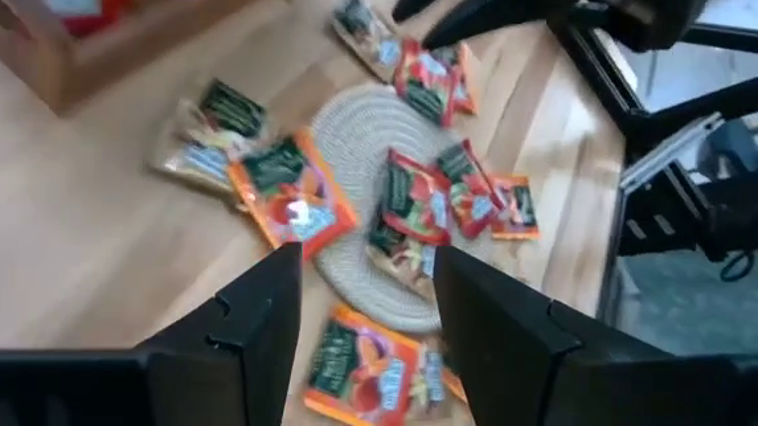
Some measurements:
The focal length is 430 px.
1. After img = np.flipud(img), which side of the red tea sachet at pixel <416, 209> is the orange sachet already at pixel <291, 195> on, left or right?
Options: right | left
left
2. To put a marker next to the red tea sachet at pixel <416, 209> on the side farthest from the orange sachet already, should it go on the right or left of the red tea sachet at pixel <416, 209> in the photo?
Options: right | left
right
